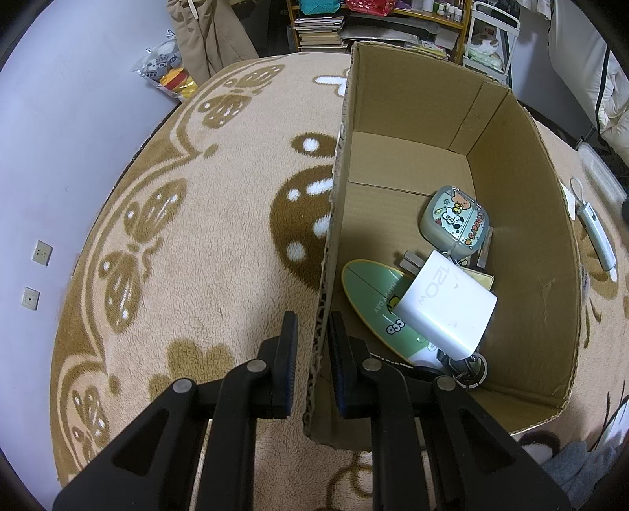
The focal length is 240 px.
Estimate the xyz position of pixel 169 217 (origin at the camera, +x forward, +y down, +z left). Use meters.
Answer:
(0.235, -0.044, 0.158)

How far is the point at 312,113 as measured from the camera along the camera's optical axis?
257 millimetres

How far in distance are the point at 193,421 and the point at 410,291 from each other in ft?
0.445

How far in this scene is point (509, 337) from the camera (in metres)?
0.124

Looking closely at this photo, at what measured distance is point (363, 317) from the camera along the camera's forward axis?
167mm

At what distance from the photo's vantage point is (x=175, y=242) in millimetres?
221

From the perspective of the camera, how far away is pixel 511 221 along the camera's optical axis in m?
0.140

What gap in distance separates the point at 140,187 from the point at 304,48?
93.1 cm

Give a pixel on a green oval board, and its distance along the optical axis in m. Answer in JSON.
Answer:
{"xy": [374, 298], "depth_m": 0.169}

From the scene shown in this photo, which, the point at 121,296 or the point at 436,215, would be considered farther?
the point at 121,296

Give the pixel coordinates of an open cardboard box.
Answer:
[337,219]

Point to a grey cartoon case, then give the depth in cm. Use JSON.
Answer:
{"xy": [456, 219], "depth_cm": 16.5}

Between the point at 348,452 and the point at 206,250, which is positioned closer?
the point at 348,452

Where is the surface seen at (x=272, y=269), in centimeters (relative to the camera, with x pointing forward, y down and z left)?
(19.6, 1.1, 3.2)

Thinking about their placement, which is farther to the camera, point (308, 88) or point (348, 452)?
point (308, 88)

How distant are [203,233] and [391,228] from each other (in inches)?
6.81

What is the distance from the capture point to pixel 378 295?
170 mm

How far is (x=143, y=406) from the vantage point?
165 millimetres

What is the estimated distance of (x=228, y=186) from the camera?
234 millimetres

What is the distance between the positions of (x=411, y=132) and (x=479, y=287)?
0.166m
